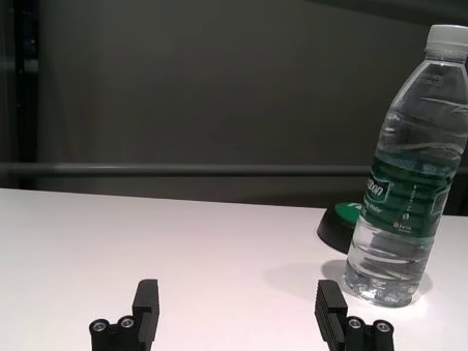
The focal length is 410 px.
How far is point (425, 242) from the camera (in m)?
0.30
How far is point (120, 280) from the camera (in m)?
0.31
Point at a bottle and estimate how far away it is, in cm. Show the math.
Pixel: (412, 183)
Edges: (369, 300), (459, 27)
Size in the image = sqrt((459 - 369)**2 + (300 - 27)**2) = 287 px
Physical size ~ 20.9 cm
Depth = focal length * physical size / size in the image = 410 * 20.9 / 287 = 29.9 cm
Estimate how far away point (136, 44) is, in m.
0.80
